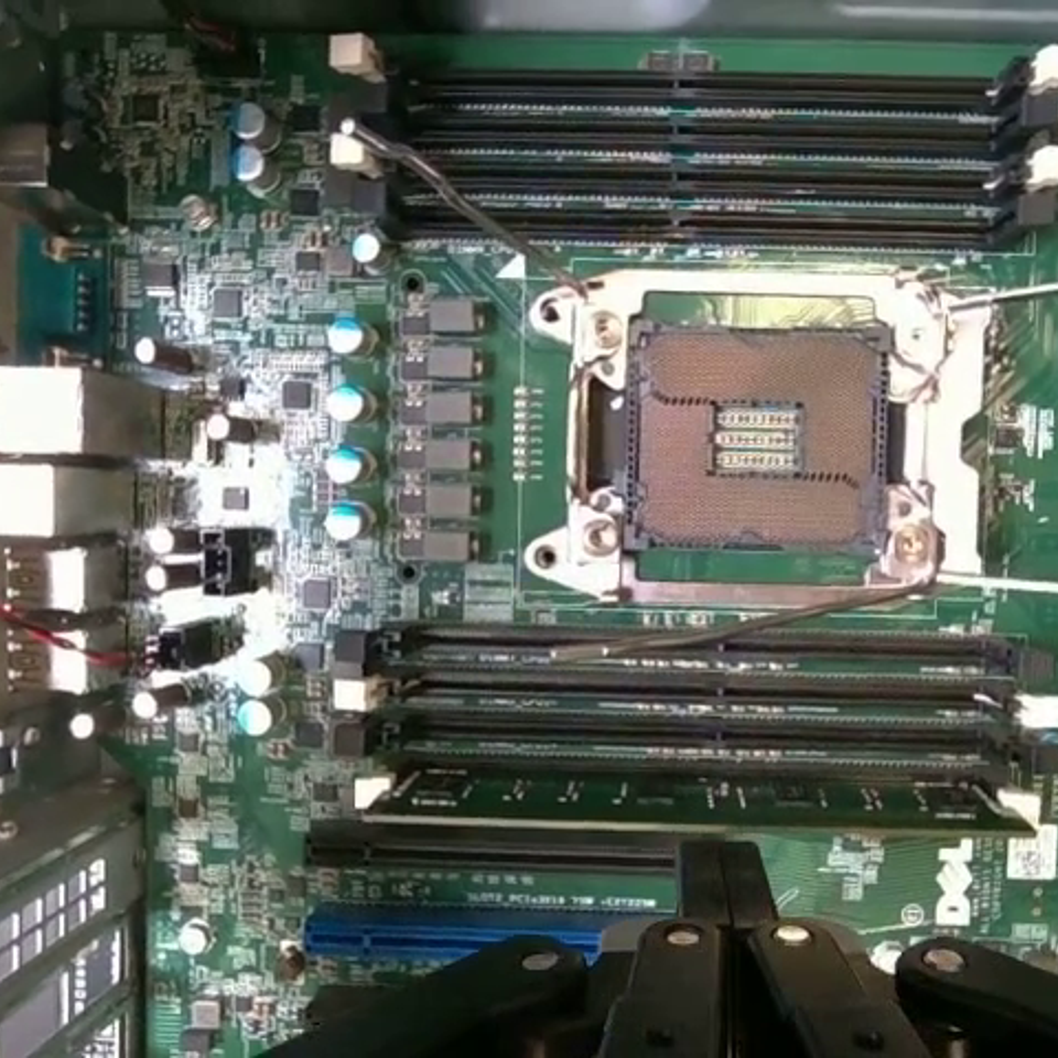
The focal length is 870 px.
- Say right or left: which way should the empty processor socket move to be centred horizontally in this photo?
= left
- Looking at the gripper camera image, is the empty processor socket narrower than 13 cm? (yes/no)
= Yes
